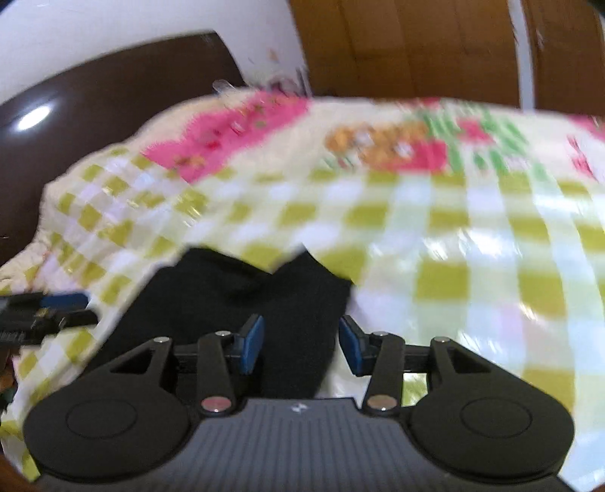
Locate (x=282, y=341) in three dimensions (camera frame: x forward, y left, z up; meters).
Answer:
(0.183, 0.011, -0.056)

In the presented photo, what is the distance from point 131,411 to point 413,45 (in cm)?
221.2

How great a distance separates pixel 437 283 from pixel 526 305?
9.3cm

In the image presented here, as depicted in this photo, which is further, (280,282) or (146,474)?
(280,282)

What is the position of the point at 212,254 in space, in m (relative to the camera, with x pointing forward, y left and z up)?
(0.276, 0.088, 0.003)

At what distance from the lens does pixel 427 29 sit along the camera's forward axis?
4.282ft

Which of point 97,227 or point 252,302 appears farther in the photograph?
point 97,227

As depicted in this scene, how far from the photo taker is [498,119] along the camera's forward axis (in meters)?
0.572

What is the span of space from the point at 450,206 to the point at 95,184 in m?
0.750

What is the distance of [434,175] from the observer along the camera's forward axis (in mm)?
399

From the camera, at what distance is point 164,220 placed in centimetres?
46.8

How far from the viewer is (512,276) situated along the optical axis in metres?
0.219

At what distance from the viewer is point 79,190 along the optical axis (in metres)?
0.535

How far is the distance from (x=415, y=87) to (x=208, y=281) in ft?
6.833

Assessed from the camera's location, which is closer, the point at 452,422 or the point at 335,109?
the point at 452,422

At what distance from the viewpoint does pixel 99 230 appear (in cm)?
51.4

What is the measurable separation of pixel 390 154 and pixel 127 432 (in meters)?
0.564

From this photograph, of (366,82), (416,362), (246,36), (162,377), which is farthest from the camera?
(366,82)

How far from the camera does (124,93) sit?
0.763 m

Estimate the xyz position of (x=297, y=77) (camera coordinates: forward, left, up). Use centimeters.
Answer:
(157.4, 1.0, 117.7)

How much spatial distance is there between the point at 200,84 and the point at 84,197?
815 mm

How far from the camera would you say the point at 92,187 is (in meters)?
0.547

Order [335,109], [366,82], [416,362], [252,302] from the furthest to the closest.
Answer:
[366,82] → [335,109] → [252,302] → [416,362]
